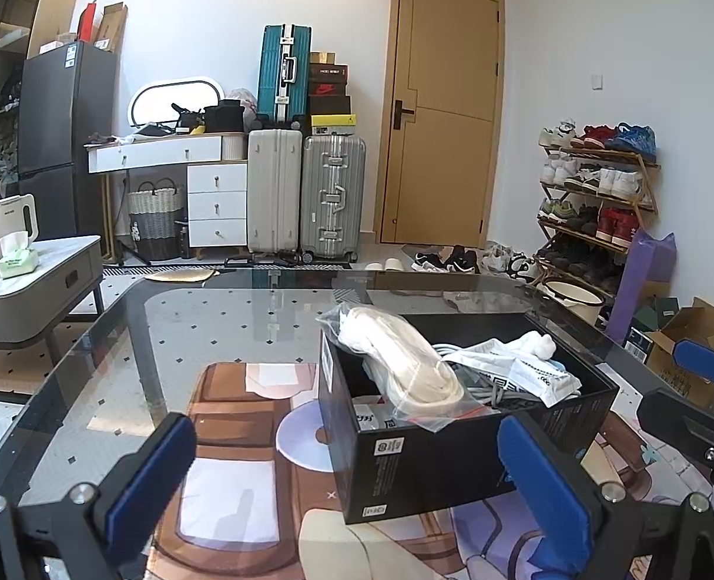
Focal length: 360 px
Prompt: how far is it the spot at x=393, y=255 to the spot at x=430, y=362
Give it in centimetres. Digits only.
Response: 216.7

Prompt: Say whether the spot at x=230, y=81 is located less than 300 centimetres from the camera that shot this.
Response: yes

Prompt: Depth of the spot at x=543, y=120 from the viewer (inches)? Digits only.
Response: 78.9

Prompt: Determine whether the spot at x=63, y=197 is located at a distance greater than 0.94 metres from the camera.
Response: yes

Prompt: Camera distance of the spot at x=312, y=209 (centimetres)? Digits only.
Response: 198.7

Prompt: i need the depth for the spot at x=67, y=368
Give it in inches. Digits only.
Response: 10.6

